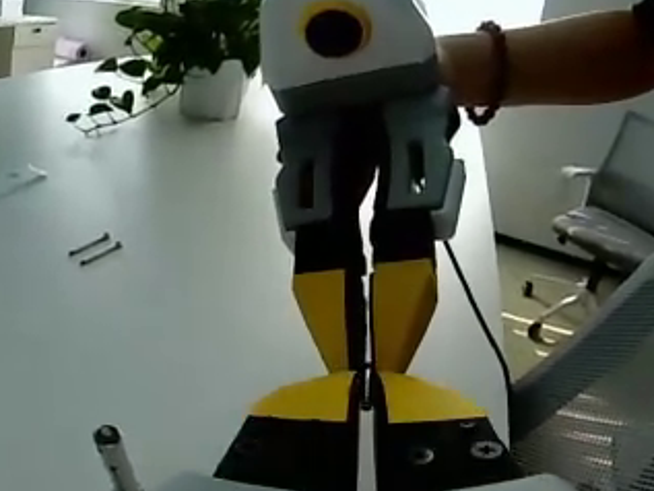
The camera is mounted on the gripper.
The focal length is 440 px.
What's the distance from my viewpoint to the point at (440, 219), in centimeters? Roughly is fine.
16cm
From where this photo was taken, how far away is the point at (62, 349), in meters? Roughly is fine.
0.27m
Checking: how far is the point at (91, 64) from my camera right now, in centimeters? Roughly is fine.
111cm
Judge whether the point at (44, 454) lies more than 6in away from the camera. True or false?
True
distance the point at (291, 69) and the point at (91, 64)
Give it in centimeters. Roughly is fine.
126cm
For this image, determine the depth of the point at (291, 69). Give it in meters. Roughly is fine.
0.17m
